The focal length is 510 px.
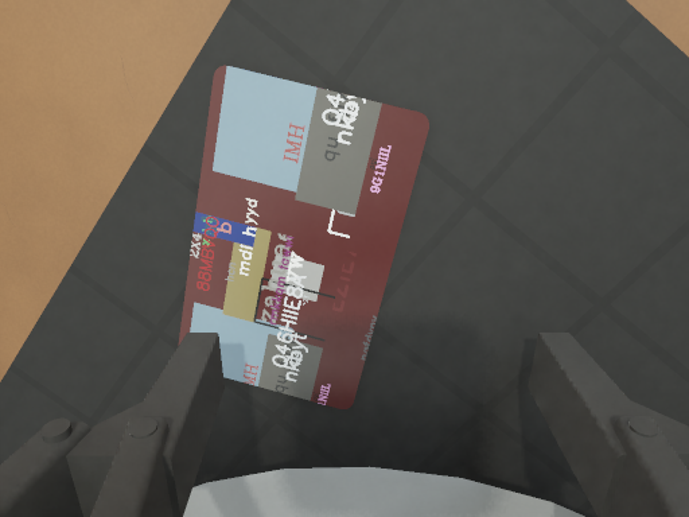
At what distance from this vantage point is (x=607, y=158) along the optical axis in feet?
0.391

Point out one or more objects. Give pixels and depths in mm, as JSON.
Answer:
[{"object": "card", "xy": [298, 230], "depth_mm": 134}]

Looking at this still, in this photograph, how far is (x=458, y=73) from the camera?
0.118 m

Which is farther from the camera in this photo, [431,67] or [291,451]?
[291,451]

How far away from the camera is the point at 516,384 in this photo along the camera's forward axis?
0.140 metres

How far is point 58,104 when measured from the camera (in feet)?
0.443

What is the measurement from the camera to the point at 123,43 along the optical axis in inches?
5.03

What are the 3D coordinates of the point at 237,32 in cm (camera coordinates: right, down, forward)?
(-2.5, -5.4, 12.1)

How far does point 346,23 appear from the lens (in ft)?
0.385

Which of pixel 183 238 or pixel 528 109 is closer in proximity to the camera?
pixel 528 109

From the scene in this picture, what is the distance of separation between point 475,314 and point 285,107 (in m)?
0.072

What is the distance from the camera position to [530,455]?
147 millimetres

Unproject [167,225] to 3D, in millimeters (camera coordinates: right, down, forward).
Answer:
(-48, -9, 139)

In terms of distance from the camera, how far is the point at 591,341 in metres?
0.134

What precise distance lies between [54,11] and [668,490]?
0.538ft

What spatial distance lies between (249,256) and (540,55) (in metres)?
0.086

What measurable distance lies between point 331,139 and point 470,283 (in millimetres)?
51
